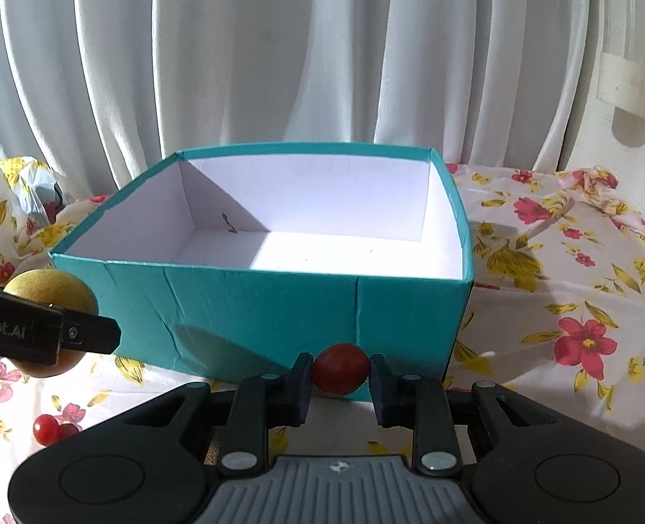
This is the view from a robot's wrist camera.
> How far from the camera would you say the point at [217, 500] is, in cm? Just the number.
4.3
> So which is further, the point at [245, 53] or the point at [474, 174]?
point at [474, 174]
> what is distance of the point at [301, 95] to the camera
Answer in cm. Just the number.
47.3
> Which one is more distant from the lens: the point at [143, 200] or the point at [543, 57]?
point at [543, 57]
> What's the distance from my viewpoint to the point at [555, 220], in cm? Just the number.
40.4
